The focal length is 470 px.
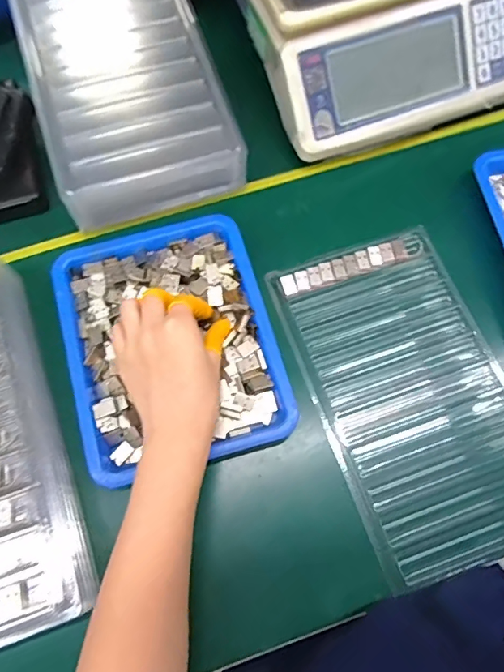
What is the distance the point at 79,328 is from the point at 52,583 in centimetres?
20.1

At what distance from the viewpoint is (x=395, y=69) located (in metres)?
0.46

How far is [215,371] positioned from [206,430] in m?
0.05

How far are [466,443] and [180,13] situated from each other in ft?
1.65

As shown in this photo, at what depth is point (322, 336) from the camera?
0.43 metres

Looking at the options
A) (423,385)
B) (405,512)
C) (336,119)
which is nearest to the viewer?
(405,512)

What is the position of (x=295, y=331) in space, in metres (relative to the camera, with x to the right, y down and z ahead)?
(0.040, -0.002, 0.427)

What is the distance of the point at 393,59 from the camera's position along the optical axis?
1.490 ft

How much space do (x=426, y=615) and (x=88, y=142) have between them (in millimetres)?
459

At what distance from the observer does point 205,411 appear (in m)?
0.33

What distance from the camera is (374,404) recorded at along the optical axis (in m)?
0.41

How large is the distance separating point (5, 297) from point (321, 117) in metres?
0.33

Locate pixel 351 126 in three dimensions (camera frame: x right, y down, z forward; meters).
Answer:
(0.097, -0.202, 0.466)

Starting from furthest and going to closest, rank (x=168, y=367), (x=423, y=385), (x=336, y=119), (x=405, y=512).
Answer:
(x=336, y=119) > (x=423, y=385) > (x=405, y=512) > (x=168, y=367)

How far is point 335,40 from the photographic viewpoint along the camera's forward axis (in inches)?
17.47

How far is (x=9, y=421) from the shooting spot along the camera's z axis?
0.35 meters

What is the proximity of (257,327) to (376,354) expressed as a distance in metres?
0.12

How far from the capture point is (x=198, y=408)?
0.32 meters

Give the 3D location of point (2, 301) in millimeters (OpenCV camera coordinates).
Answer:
(-210, -28, 394)

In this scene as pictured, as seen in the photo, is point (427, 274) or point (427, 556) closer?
point (427, 556)

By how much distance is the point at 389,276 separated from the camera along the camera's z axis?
449 millimetres

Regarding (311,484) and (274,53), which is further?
(274,53)
